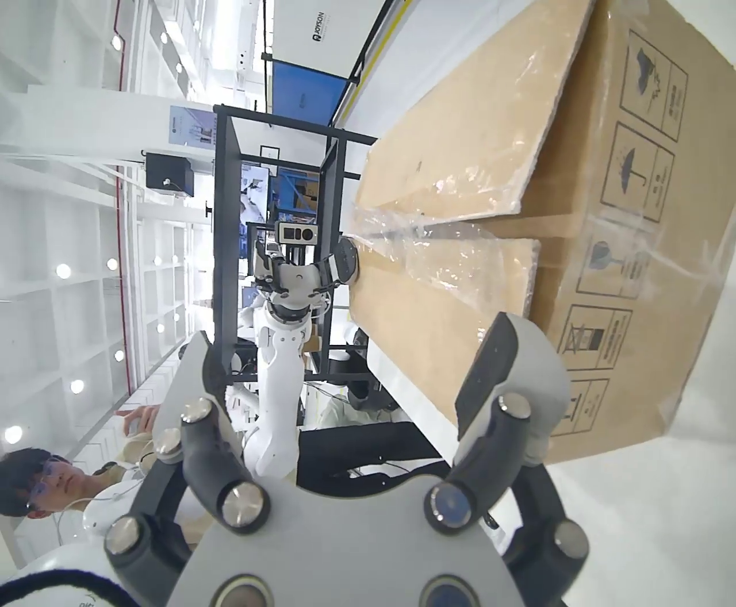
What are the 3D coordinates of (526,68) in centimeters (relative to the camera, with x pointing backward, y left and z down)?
(-12.2, -8.1, -11.2)

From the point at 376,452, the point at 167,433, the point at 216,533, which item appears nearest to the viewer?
the point at 216,533

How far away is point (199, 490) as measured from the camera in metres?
0.061

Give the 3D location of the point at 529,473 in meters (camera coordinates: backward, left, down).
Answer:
(-0.074, -0.047, 0.048)

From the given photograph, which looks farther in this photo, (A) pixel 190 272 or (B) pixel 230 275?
(A) pixel 190 272

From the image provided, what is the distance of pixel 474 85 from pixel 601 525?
36.7cm

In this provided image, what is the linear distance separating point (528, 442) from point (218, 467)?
0.266 ft

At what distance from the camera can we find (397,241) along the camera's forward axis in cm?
25.2

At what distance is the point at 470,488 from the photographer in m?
0.059

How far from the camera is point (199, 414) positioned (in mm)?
75

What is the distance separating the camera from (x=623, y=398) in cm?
14.8

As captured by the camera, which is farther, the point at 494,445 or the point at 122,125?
the point at 122,125

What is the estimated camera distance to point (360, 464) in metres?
1.067

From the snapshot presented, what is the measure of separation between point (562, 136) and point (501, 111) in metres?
0.038

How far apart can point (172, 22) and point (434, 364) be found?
6.222 meters

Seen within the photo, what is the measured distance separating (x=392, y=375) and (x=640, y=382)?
0.503 meters

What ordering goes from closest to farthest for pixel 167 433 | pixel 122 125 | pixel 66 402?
1. pixel 167 433
2. pixel 122 125
3. pixel 66 402

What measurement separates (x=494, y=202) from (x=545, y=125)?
0.036 m

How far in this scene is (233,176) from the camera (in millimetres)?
842

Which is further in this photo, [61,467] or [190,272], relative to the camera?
[190,272]

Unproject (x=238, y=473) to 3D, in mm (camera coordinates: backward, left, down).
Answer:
(-64, 28, 40)

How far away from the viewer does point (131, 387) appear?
464.5 centimetres

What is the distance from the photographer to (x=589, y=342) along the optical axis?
12.8 cm
